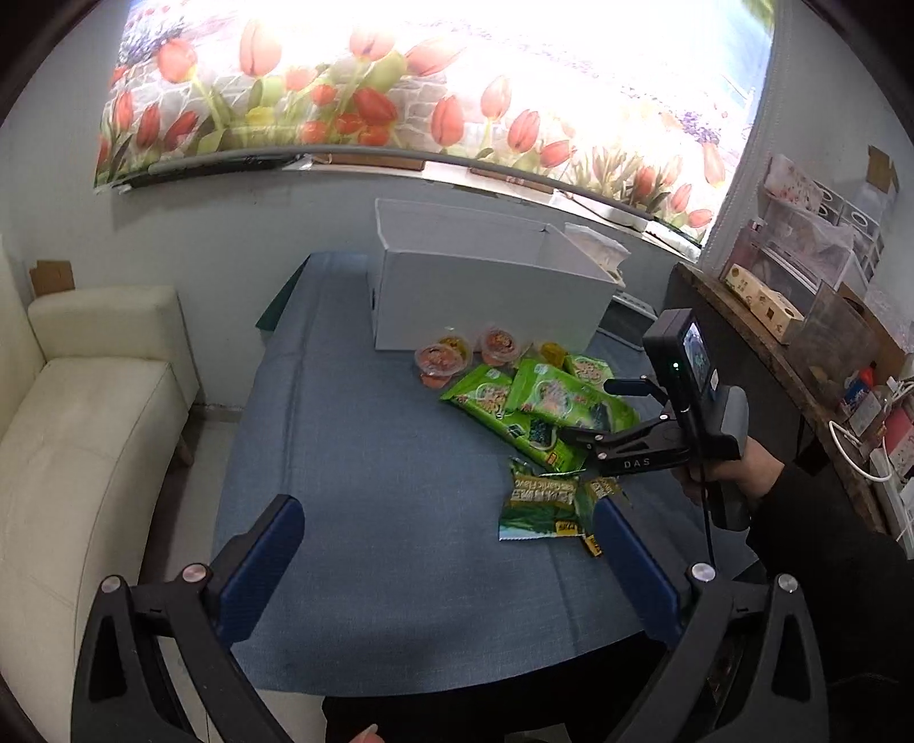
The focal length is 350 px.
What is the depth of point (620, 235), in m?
0.694
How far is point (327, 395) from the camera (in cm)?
32.1
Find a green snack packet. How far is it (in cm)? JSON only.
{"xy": [480, 393], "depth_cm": 34.5}
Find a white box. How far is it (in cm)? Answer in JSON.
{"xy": [468, 272], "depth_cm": 33.9}
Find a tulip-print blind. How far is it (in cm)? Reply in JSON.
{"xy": [655, 143], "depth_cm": 53.3}
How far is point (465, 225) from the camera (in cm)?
49.7
